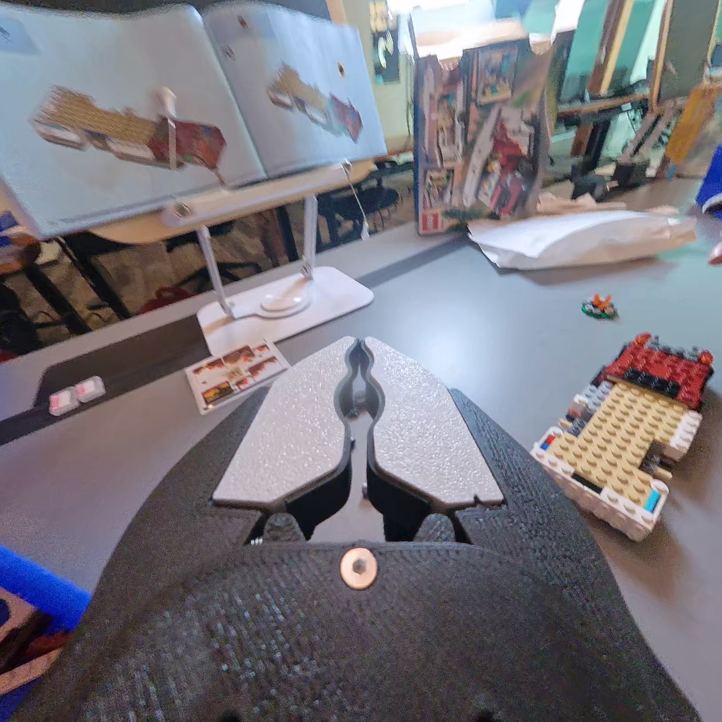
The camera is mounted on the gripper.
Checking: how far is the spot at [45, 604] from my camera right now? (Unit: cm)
9.9cm

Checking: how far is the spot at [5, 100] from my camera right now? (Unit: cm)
19.6cm

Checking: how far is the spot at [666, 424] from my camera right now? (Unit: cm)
20.5cm

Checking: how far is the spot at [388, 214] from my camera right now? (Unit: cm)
312.3cm

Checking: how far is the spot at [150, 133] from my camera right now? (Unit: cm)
24.7cm

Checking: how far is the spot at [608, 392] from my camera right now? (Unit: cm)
23.5cm

